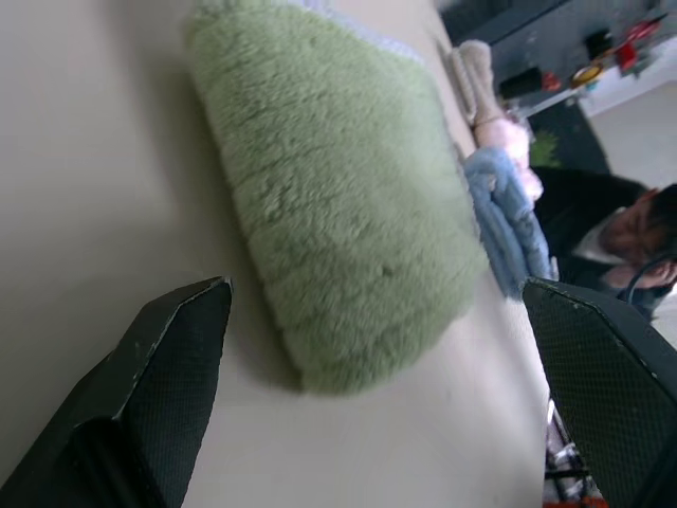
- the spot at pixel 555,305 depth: 3 inches
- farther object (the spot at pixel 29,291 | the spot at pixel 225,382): The spot at pixel 225,382
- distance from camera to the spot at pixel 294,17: 4 inches
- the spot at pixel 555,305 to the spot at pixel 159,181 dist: 3 inches
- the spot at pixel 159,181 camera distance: 4 inches
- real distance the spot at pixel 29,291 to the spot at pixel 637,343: 4 inches
